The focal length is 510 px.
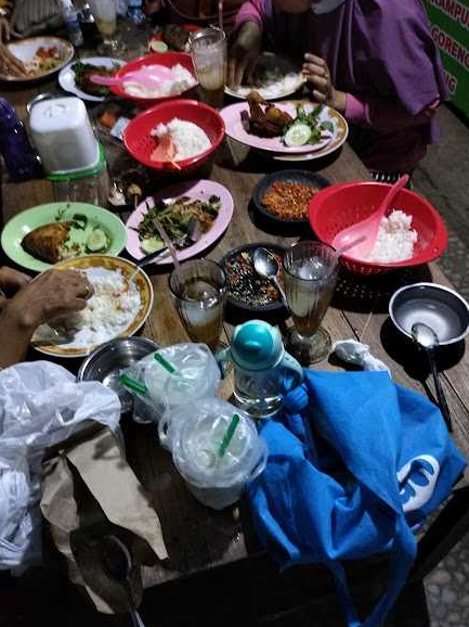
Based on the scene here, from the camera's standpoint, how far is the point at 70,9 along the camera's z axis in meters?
3.19

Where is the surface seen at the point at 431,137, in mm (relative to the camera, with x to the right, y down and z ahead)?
(1120, -997, 2934)

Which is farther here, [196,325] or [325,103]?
[325,103]

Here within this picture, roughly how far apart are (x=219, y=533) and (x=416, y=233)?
130 centimetres

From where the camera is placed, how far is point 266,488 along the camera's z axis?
1.27 meters

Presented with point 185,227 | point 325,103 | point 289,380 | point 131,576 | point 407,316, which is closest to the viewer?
point 131,576

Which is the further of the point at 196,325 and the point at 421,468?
the point at 196,325

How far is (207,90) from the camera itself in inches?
102

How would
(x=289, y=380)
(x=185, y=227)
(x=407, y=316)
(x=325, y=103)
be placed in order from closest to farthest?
(x=289, y=380) < (x=407, y=316) < (x=185, y=227) < (x=325, y=103)

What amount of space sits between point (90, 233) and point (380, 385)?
1353 mm

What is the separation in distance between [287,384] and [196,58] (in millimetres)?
1797

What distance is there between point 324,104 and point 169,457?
6.27ft

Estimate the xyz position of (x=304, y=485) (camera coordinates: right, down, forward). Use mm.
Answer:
(168, 409, 1198)

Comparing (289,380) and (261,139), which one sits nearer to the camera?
(289,380)

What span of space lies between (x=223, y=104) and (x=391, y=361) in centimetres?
177

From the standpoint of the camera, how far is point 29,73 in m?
3.04

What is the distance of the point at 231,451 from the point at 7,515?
1.91 ft

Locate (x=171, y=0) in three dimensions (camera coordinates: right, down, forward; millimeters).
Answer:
(-399, -1981, 3304)

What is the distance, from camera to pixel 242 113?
2.55m

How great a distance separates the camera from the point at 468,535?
8.42 feet

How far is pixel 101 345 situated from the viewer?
1.62m

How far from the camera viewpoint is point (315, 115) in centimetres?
248

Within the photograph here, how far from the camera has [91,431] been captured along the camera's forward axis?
1300 mm
